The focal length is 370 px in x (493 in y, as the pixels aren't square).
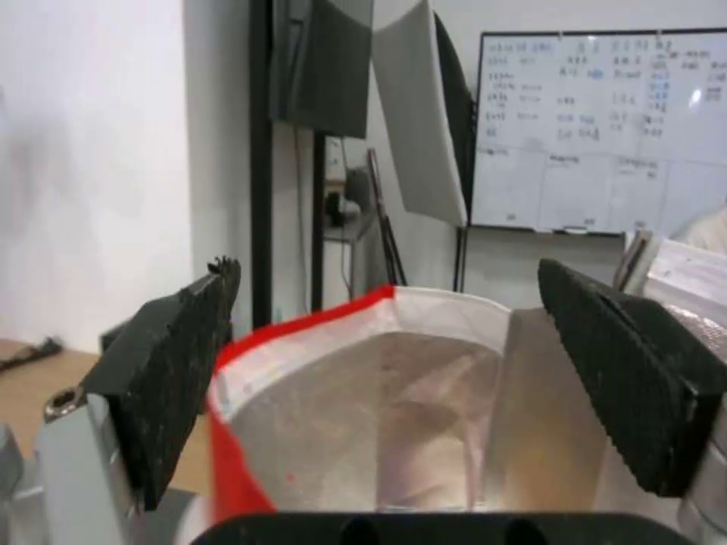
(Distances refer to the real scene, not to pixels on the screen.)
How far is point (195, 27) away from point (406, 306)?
673mm

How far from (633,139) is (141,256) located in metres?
2.820

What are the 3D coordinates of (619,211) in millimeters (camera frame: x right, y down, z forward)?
(1726, -310, 2472)

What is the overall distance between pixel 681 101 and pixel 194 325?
10.277 ft

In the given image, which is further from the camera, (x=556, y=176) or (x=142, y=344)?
(x=556, y=176)

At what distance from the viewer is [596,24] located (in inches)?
91.48

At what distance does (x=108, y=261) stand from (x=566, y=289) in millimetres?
916

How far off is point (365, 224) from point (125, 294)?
1.553 metres

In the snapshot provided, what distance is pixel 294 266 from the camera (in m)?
1.285

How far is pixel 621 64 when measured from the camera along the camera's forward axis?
7.558 feet

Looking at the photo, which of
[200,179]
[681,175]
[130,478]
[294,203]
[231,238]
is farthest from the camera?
[681,175]

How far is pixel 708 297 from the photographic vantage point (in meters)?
0.166

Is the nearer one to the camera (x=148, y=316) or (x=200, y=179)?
(x=148, y=316)

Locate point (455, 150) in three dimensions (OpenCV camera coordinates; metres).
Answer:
(0.400, -0.404, 1.621)

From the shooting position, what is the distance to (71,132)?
75.0cm

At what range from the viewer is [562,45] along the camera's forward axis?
2.313 m

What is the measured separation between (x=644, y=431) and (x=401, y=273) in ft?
9.073

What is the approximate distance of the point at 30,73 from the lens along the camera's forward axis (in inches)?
28.93

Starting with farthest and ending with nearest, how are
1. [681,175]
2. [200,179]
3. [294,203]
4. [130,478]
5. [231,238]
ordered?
[681,175], [294,203], [231,238], [200,179], [130,478]

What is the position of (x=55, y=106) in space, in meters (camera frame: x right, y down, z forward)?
(-0.628, -0.254, 0.743)

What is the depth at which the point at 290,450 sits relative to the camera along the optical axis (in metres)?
0.271

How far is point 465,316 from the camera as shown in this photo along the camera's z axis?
30.4 centimetres
